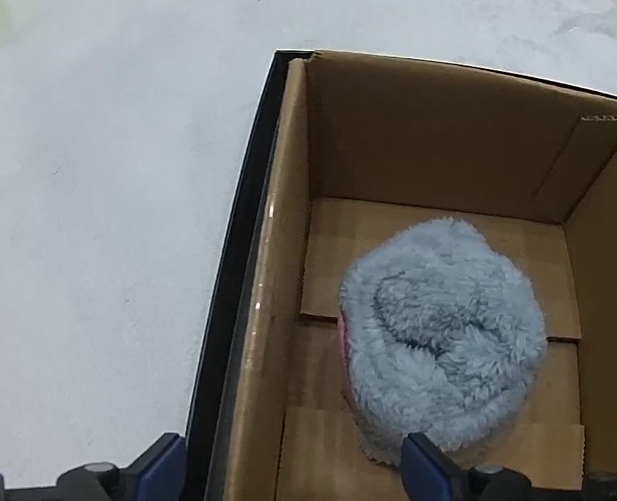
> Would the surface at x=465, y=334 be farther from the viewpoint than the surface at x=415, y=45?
No.
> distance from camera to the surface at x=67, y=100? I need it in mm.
364mm.
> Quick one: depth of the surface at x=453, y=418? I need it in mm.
168mm.
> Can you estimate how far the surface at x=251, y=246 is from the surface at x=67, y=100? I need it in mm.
217mm.
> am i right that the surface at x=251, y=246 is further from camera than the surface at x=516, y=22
No.
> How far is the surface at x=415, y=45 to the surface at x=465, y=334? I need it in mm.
264mm.
